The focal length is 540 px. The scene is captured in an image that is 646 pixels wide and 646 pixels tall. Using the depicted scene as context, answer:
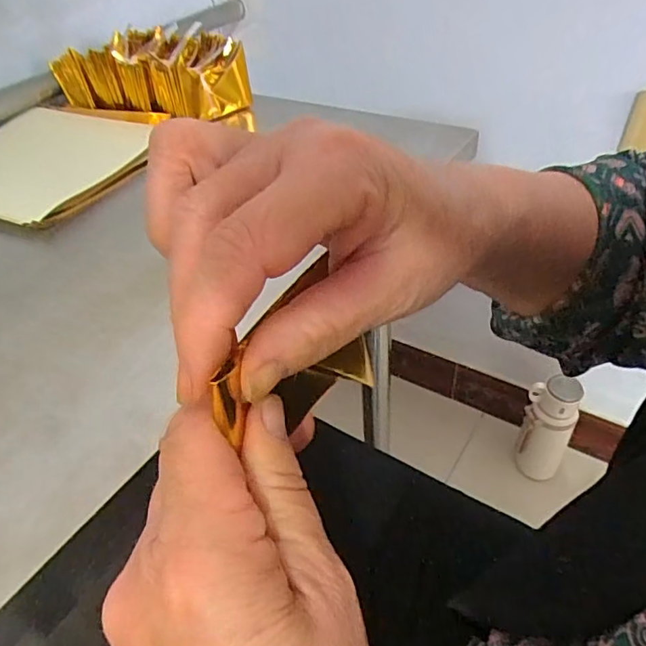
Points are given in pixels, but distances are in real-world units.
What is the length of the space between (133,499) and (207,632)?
0.201 meters

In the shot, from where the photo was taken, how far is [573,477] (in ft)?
3.518

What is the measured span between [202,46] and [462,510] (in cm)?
59.5

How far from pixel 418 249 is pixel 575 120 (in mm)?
714

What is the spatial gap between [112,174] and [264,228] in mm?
462

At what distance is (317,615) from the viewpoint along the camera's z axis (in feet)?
0.453

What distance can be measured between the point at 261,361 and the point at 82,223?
0.425 meters

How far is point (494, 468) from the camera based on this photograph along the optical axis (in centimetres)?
112.8

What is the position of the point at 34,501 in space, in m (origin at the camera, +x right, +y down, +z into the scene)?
(-0.164, 0.102, 0.299)

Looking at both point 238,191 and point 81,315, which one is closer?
point 238,191

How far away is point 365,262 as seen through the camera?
17.3 centimetres

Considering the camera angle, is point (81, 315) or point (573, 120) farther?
point (573, 120)

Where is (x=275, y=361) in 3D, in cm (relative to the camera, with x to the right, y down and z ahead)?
(-1.4, 1.2, 15.8)

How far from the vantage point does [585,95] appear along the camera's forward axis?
2.375 feet

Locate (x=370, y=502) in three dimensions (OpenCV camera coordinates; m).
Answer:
(0.041, 0.154, 0.456)

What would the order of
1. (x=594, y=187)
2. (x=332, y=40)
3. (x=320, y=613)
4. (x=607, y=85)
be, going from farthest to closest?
(x=332, y=40) → (x=607, y=85) → (x=594, y=187) → (x=320, y=613)

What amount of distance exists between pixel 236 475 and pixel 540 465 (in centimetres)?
105.8

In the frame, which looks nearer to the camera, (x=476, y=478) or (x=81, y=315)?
(x=81, y=315)

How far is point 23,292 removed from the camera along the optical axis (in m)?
0.445

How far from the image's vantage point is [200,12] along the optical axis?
0.907m

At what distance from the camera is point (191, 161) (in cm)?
17.4

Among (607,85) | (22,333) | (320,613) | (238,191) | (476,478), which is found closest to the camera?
(320,613)

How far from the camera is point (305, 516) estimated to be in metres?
0.155
